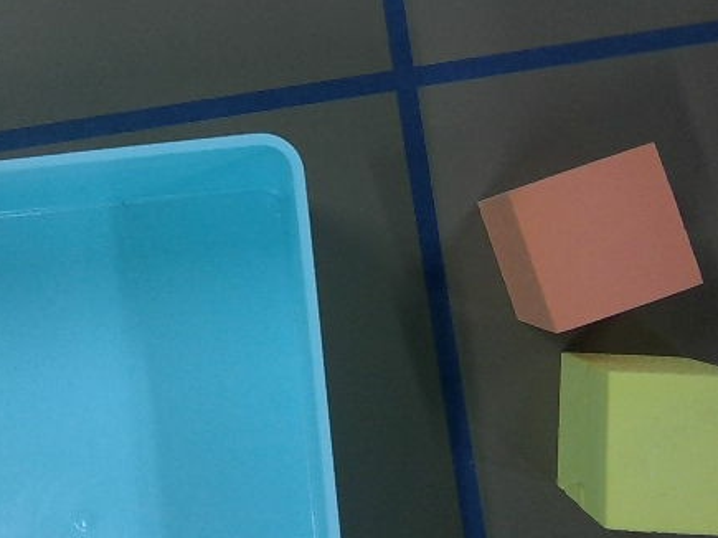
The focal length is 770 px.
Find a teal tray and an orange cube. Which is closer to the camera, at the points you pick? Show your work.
Teal tray: at (85, 385), depth ≈ 37.4 cm
Orange cube: at (590, 236), depth ≈ 31.4 cm
Compare the depths: 31.4 < 37.4
Closer: orange cube
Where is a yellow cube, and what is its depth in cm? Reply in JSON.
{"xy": [661, 441], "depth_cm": 31.2}
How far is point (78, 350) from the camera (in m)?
0.374
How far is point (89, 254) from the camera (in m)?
0.374
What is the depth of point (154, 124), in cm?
37.6
